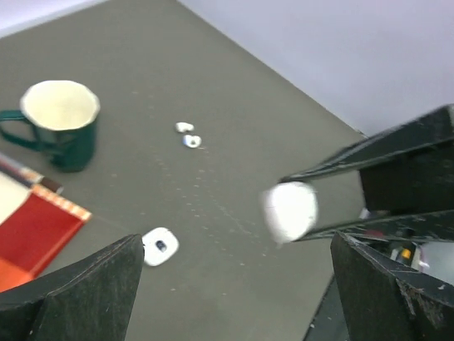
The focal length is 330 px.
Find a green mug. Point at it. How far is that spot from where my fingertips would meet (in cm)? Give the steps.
Where the fingertips would meet: pixel (235, 242), depth ≈ 14.9 cm
Green mug: pixel (60, 110), depth ≈ 43.2 cm
Forward = object depth - fingertip depth = 43.2 - 14.9 = 28.3 cm
Right of the fingertips ≈ -23.4 cm
Down from the fingertips ≈ -14.0 cm
Distance = √(forward² + right² + down²) = √(28.3² + (-23.4)² + (-14.0)²) = 39.3 cm
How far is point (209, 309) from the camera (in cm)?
44.6
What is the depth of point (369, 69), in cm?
71.5
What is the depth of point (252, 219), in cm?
54.2
